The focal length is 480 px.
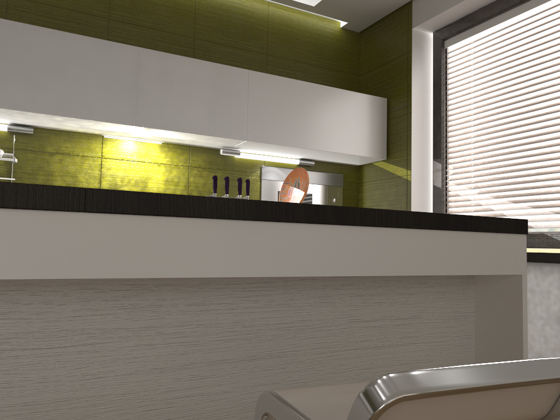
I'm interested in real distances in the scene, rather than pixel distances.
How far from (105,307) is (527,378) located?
3.21 feet

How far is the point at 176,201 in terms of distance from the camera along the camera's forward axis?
114 centimetres

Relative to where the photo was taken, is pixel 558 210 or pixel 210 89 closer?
pixel 558 210

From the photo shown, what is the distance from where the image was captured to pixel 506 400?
74 centimetres

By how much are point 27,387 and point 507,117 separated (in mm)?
2657

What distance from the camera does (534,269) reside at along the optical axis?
93.0 inches

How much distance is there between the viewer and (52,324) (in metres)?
1.19

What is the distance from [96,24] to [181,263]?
7.33 feet

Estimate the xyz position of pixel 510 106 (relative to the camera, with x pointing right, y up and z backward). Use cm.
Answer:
(518, 233, -1089)

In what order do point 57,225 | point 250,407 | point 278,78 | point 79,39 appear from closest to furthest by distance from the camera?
point 57,225 → point 250,407 → point 79,39 → point 278,78

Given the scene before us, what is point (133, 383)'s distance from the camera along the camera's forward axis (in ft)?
4.17

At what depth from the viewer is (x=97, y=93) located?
2487 millimetres

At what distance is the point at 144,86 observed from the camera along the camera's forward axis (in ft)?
8.54

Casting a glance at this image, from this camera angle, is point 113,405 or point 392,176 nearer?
point 113,405

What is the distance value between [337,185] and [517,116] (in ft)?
29.5

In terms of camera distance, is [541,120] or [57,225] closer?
[57,225]

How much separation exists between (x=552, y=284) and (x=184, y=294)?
1.81 m

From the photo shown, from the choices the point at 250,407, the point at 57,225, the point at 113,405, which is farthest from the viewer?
the point at 250,407

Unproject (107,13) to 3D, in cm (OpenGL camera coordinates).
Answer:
(-102, 116, -286)

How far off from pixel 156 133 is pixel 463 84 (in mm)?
1916

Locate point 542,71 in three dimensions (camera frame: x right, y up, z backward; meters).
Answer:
(5.84, 3.08, -10.81)

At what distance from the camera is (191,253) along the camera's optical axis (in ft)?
3.78

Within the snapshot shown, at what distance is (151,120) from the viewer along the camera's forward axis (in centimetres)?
261
